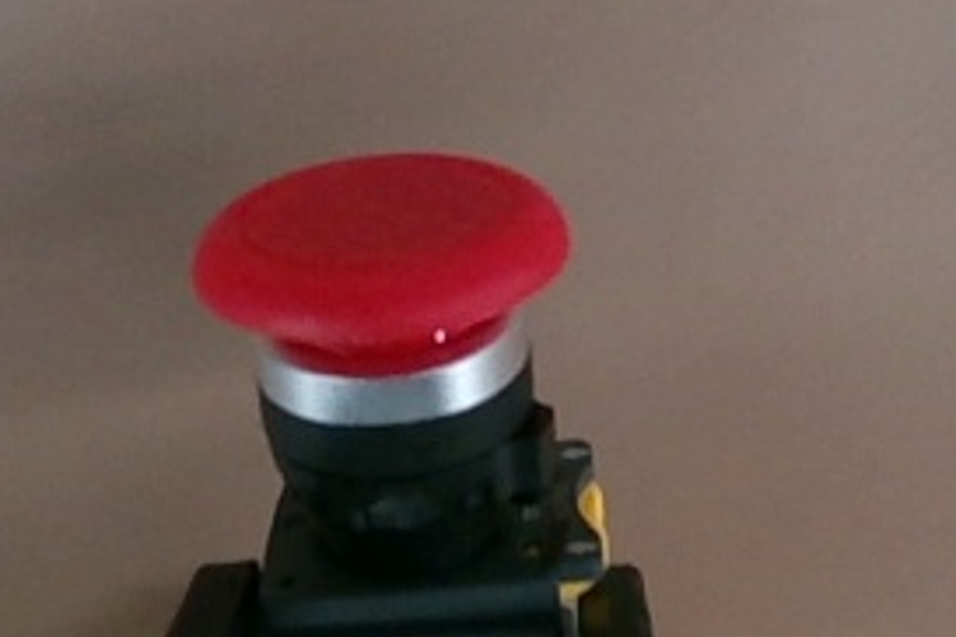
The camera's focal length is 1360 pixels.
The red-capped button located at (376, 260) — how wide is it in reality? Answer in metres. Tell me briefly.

0.037 m wide.

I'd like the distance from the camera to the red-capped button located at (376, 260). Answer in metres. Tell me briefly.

The camera is 0.132 m from the red-capped button located at (376, 260).

